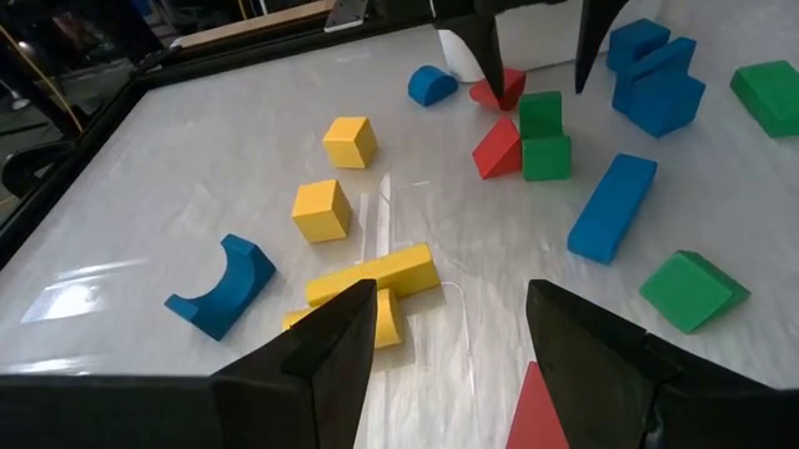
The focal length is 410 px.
[request] Give me the width of the blue arch block at (431, 86), please. Roughly is fine. Reply in plain English.
[reply] Around 3 cm, I'd say.
[request] The long yellow block at (403, 272) and the blue arch block at (431, 86): distance? Roughly is fine. Reply in plain English.
[reply] About 20 cm, straight-line.
